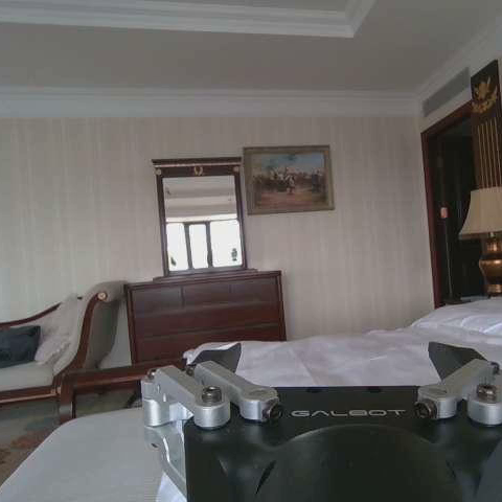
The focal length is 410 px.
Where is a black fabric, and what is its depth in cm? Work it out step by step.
Pixel: (5, 347)
Endpoints: (5, 328), (11, 365)
Span in pixels = sqrt((11 - 5)^2 + (365 - 328)^2) = 37 px
Actual span ≈ 26.6 cm
Depth = focal length * actual span / span in pixels = 410 * 26.6 / 37 = 294.8 cm
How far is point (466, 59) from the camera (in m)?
3.261
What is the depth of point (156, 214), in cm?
350.6
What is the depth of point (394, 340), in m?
1.570
